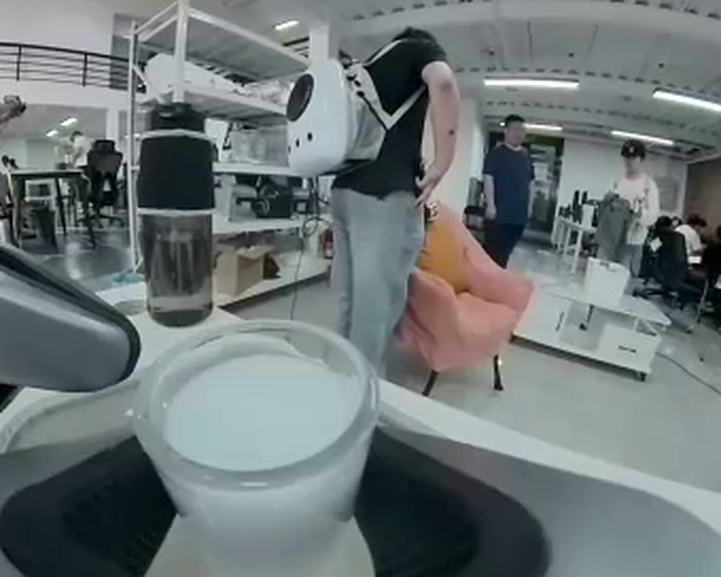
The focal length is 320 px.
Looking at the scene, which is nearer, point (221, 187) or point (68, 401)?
point (68, 401)

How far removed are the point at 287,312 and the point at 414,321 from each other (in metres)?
1.16

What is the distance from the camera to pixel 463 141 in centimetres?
552.5

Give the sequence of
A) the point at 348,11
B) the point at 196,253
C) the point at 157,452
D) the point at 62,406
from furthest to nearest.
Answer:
1. the point at 348,11
2. the point at 196,253
3. the point at 62,406
4. the point at 157,452

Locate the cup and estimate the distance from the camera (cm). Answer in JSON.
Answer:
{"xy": [253, 548], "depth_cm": 6.6}

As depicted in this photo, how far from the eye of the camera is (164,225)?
0.30 m

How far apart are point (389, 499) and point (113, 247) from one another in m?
3.59

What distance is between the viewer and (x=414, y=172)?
106.9 cm

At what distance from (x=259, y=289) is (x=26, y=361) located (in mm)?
2221

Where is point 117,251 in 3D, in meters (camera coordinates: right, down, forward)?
(-2.304, -0.337, 2.487)

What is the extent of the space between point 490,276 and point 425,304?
20.66 inches

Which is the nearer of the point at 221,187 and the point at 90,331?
the point at 90,331

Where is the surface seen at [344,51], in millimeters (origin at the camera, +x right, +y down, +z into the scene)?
(-60, -3058, 3604)

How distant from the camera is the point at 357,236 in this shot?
3.630 ft

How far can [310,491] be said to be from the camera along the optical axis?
6.2 cm

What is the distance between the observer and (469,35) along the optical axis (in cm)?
329.2

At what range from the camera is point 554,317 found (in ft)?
6.98

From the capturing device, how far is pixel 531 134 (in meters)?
5.95
